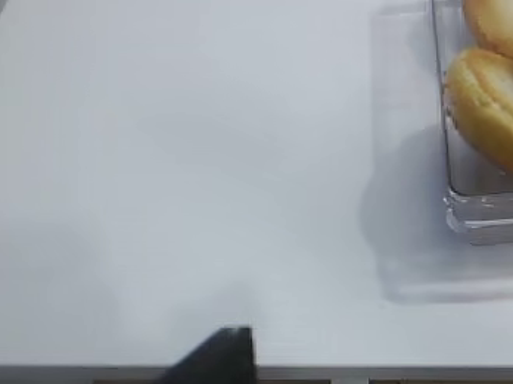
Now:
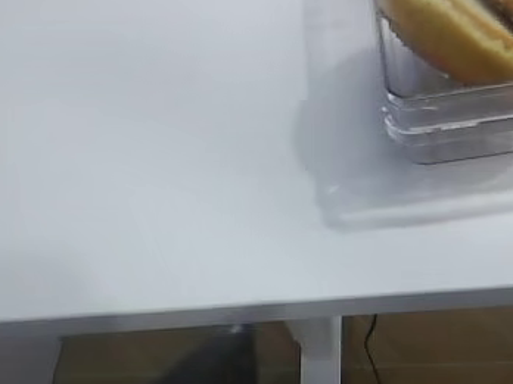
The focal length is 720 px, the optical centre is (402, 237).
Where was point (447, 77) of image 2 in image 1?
[503, 174]
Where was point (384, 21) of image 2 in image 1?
[449, 119]
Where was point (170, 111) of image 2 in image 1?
[248, 177]
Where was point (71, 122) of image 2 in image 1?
[160, 182]
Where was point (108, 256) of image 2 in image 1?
[190, 311]
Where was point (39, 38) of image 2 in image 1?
[133, 101]
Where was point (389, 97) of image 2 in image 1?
[451, 193]
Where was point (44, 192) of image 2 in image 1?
[135, 246]
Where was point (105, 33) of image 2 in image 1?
[193, 99]
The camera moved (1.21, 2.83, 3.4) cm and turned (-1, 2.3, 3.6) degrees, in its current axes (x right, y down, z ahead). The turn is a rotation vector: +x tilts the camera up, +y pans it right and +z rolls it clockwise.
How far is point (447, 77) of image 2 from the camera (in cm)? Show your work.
Same point in image 1: (503, 174)
Lens distortion: small
Corrected for the turn = (503, 174) rotated by (1, -2.3, -3.6) degrees = (469, 156)
Shift in y = 156 − 77 = 79 px
Pixels from centre = 156 − 237 = -81 px
Depth = (focal length × move down − pixels from centre × move ahead) / shift = (720 × 2.83 − (-81) × 3.4) / 79 = (2037.6 − (-275.4)) / 79 = 2313 / 79 = 29.3 cm
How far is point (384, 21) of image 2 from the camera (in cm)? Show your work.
Same point in image 1: (449, 119)
Lens distortion: small
Corrected for the turn = (449, 119) rotated by (1, -2.3, -3.6) degrees = (412, 104)
Shift in y = 104 − 21 = 83 px
Pixels from centre = 104 − 237 = -133 px
Depth = (focal length × move down − pixels from centre × move ahead) / shift = (720 × 2.83 − (-133) × 3.4) / 83 = (2037.6 − (-452.2)) / 83 = 2489.8 / 83 = 30.0 cm
